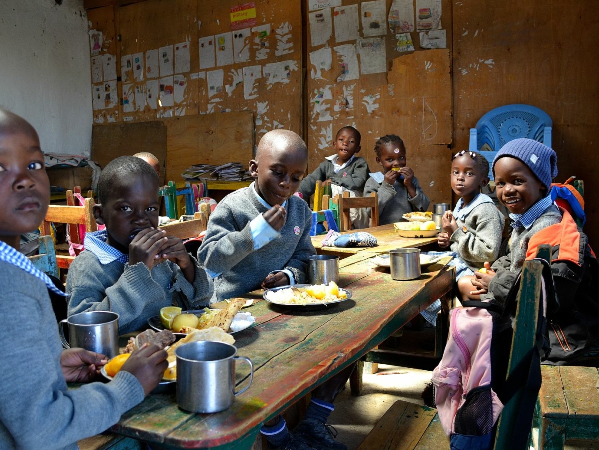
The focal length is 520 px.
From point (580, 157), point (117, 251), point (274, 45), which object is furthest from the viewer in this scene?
point (274, 45)

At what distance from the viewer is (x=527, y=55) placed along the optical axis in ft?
17.9

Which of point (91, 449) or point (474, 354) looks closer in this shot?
point (91, 449)

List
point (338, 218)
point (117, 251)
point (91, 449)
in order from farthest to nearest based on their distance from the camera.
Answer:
1. point (338, 218)
2. point (117, 251)
3. point (91, 449)

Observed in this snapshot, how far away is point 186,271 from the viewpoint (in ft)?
5.67

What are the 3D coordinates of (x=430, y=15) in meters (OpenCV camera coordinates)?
(1.43, -2.29, 5.72)

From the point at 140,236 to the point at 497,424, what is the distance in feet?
4.01

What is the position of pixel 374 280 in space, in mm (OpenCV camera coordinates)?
(314, 233, 2179)

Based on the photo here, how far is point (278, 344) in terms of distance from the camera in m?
1.38

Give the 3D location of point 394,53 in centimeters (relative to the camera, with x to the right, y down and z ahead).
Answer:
(107, -194, 589)

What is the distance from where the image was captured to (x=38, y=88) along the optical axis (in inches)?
280

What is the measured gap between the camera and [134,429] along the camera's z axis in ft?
3.13

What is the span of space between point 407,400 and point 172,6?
624 centimetres

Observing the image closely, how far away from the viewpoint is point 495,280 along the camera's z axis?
2.04 meters

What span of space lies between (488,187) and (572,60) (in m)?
1.68

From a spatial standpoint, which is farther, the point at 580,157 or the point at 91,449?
the point at 580,157

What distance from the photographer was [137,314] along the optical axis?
56.1 inches

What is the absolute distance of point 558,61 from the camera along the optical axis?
17.5 feet

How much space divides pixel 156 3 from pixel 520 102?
500cm

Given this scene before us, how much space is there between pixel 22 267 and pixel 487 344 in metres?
1.40

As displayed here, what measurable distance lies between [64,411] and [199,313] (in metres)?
0.73

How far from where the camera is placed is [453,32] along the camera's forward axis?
567 cm

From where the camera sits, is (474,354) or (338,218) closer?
(474,354)
